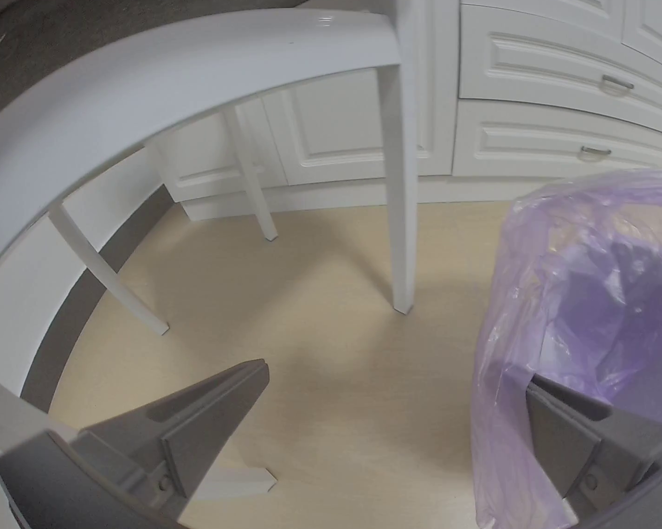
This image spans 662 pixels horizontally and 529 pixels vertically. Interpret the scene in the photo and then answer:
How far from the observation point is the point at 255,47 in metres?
0.08

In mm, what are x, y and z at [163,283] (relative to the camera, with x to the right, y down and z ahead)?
(-440, 54, 582)

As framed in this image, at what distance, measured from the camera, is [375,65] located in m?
0.13

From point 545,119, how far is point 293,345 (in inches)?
27.09

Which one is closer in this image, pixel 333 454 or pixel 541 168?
pixel 333 454

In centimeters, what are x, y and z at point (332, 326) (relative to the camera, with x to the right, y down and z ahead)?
(0.1, 10.5, 40.5)

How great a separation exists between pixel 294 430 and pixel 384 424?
0.12m

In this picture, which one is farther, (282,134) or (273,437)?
(282,134)

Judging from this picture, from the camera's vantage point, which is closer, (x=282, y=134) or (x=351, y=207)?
(x=282, y=134)

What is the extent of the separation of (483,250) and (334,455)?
17.80 inches

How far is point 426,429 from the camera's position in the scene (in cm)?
26.4

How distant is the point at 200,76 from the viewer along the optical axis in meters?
0.07

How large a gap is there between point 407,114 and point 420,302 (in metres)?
0.31

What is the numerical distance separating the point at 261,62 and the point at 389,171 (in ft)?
0.53

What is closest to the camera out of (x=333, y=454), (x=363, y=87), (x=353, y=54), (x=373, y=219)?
(x=353, y=54)

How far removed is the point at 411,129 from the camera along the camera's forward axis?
0.18 metres

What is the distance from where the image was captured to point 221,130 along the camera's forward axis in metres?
0.50

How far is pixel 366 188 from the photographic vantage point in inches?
22.52

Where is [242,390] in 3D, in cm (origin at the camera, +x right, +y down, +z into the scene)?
(-3.4, 4.6, 8.3)

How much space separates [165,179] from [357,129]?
574 millimetres

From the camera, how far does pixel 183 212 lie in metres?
0.82

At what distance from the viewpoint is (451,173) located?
49.2 cm

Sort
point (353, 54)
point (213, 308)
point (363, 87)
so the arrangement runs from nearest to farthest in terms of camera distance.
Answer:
1. point (353, 54)
2. point (363, 87)
3. point (213, 308)
